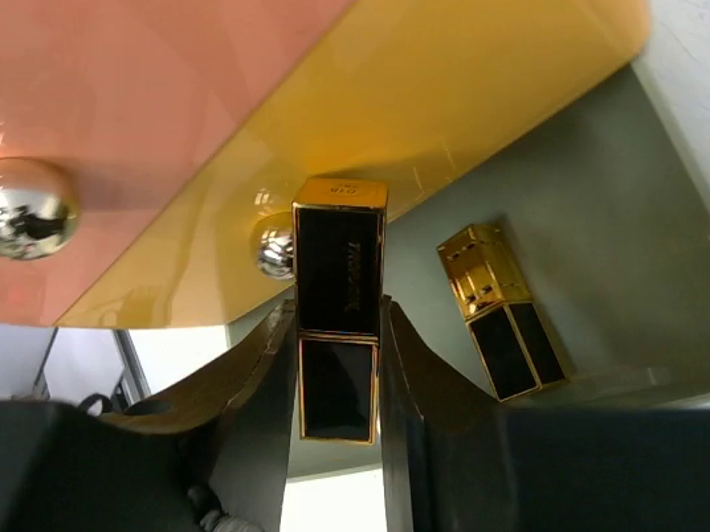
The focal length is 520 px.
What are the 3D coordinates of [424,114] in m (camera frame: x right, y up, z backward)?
(0.018, 0.040, -0.134)

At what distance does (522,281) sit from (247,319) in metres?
0.134

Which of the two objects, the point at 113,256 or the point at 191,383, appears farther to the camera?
the point at 113,256

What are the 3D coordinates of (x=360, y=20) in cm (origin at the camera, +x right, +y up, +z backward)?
(0.1, 5.0, -10.3)

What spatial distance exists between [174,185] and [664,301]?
0.191 metres

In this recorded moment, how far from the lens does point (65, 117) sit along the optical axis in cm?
10.8

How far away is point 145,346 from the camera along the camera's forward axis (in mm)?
547

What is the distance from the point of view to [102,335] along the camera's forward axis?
62.7 centimetres

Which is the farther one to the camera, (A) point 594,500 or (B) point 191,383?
(B) point 191,383

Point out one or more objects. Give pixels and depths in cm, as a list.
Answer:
- open grey-green drawer [628,221]: 21.9 cm
- small gold knob [273,250]: 15.9 cm
- gold-and-black lipstick tube [339,275]: 13.3 cm

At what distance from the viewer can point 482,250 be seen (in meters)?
0.224

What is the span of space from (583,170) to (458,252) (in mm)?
69

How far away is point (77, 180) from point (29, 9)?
0.146 ft

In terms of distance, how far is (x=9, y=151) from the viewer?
11.3cm

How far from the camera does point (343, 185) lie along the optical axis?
139 mm

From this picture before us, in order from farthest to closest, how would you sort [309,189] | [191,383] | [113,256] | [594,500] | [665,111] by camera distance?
[665,111], [113,256], [309,189], [191,383], [594,500]

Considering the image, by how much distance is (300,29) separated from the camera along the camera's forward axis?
0.338ft

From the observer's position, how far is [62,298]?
0.186m
